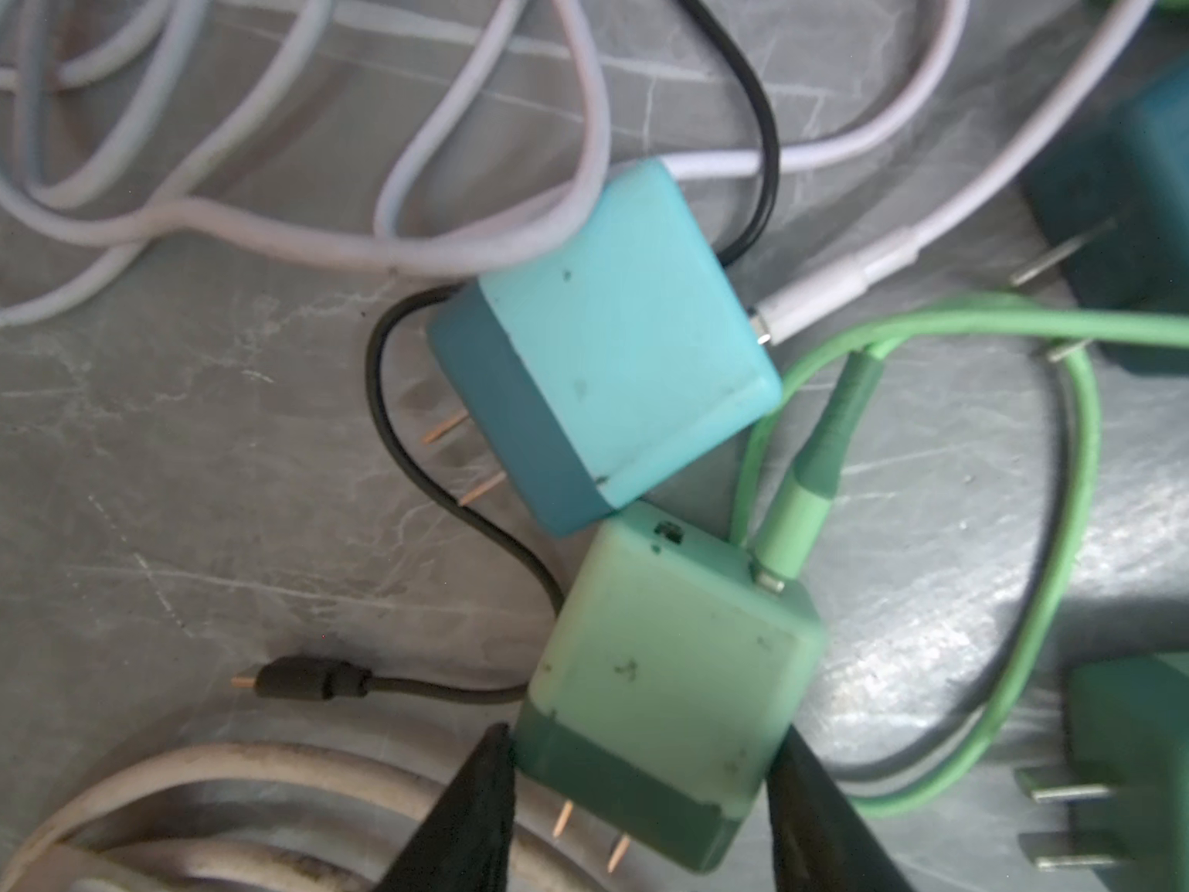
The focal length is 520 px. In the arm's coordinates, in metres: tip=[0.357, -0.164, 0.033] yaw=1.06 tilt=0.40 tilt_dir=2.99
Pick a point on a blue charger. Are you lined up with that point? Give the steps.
Blue charger: pixel (624, 337)
Where the gripper would land: (637, 754)
Error right in the image ≈ 0.000 m
Error up in the image ≈ 0.069 m
Image right, in the arm's axes = (cos(yaw), sin(yaw)) = (cos(1.06), sin(1.06)) = (0.489, 0.872)
Image up, in the arm's axes = (-sin(yaw), cos(yaw)) = (-0.872, 0.489)
Move = error right × image right + error up × image up = 0.000 × (0.489, 0.872) + 0.069 × (-0.872, 0.489) = (-0.060, 0.034) m
Goal = tip + move = (0.357, -0.164) + (-0.060, 0.034) = (0.297, -0.130) m
Length of the move = √((-0.060)² + 0.034²) = 0.069 m
Lined up (within 0.02 m)? 0.069 ≥ 0.02, so no
